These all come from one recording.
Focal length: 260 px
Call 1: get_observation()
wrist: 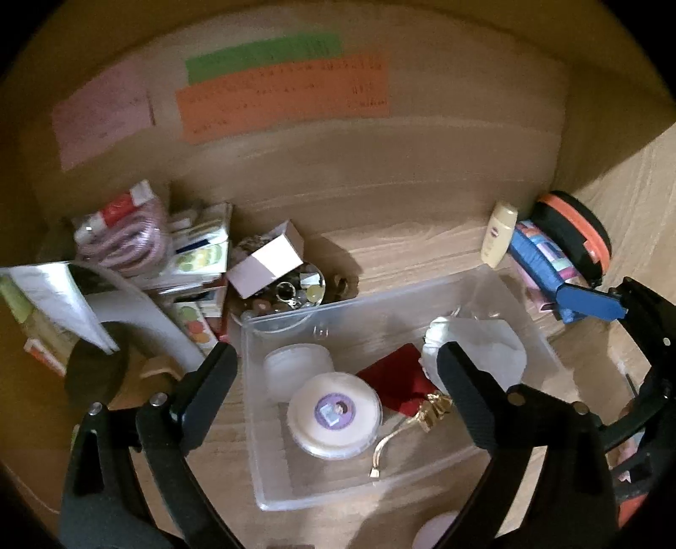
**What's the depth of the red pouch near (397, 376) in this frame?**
22.6 cm.

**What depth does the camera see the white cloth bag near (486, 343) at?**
18.7 cm.

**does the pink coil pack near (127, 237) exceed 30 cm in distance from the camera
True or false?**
False.

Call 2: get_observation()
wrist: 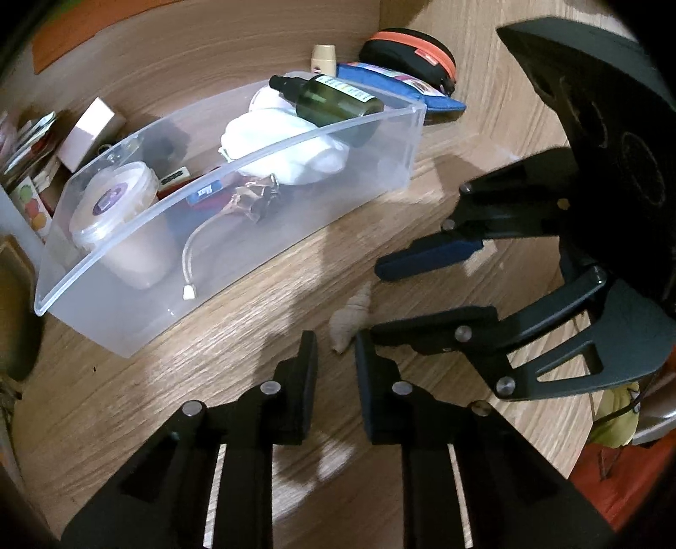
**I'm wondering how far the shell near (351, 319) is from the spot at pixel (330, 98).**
14.2 cm.

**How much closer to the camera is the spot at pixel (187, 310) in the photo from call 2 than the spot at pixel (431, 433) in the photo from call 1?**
6.3 cm.

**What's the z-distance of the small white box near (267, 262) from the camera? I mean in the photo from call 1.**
23.1 cm.

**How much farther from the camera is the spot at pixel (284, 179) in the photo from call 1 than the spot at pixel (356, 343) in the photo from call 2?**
14.0 cm.

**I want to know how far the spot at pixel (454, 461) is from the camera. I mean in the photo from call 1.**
12.2 cm.

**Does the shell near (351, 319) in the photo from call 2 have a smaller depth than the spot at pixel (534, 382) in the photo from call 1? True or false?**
True.

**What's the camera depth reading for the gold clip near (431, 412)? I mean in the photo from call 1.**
18.9 cm.

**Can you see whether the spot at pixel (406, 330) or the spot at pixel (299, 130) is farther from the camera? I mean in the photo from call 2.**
The spot at pixel (299, 130).

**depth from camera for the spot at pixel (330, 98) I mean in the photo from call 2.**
14.5 cm.

